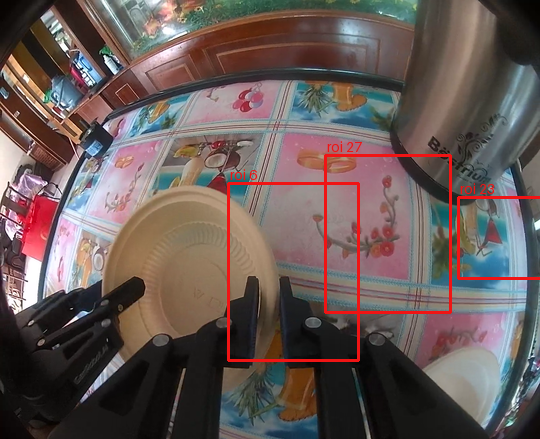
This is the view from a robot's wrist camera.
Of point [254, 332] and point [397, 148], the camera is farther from point [397, 148].
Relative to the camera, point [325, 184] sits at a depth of 0.17 meters.
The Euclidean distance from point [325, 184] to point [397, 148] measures 0.08 meters.
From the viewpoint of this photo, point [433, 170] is 0.12 meters away.
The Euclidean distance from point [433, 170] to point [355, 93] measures 0.14 meters.
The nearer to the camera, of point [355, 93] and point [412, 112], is point [412, 112].
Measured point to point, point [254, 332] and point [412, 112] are 0.18 meters apart.
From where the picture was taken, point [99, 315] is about 0.09 meters away.
